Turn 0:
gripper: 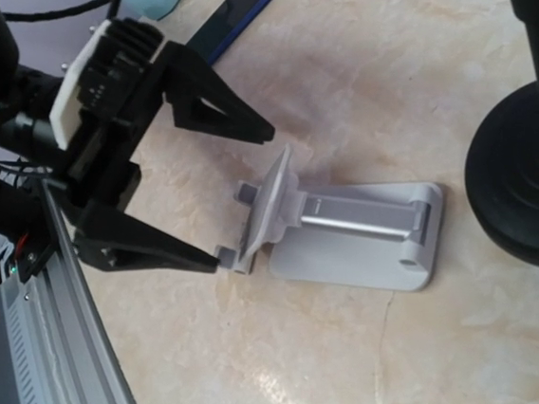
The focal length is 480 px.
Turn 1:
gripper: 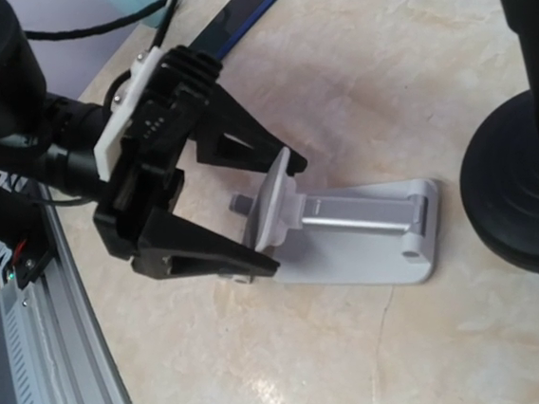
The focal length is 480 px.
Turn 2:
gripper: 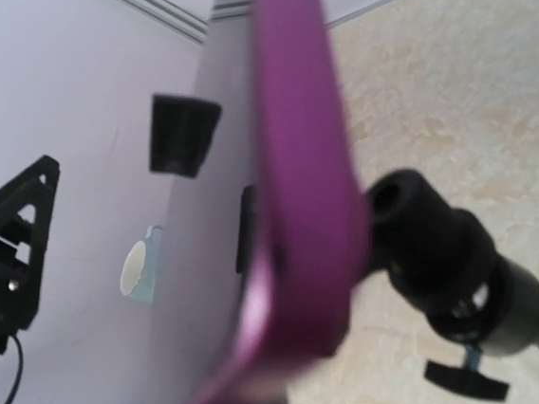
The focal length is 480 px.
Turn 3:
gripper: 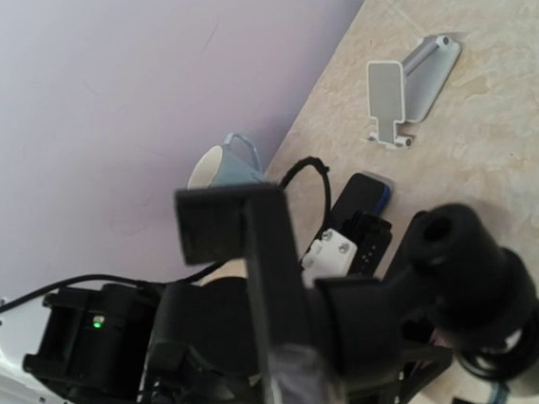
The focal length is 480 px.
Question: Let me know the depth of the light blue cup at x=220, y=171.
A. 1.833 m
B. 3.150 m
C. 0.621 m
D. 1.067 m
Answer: C

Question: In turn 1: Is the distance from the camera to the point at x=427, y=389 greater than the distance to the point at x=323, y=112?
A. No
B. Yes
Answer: A

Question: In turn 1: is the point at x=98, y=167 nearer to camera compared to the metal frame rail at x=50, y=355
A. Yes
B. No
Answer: A

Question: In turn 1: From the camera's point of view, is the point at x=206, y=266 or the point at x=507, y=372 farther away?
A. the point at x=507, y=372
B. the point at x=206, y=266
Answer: B

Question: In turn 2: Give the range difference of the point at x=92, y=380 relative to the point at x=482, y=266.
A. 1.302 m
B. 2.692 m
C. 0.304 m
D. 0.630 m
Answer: D

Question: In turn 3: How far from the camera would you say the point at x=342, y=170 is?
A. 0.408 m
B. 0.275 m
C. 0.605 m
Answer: C

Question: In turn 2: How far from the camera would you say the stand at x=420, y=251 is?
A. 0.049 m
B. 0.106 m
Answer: B

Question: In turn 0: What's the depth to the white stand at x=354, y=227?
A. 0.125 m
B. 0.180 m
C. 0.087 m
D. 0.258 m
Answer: D

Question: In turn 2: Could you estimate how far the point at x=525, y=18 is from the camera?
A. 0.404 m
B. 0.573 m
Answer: A

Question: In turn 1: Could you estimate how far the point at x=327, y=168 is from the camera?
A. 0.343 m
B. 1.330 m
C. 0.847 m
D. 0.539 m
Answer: A

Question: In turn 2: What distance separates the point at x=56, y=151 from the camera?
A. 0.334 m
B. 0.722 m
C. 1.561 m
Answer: B

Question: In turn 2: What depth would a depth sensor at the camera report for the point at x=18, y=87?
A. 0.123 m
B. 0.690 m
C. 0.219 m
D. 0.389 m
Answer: B

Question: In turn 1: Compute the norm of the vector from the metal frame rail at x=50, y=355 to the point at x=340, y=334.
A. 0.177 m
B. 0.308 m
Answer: B

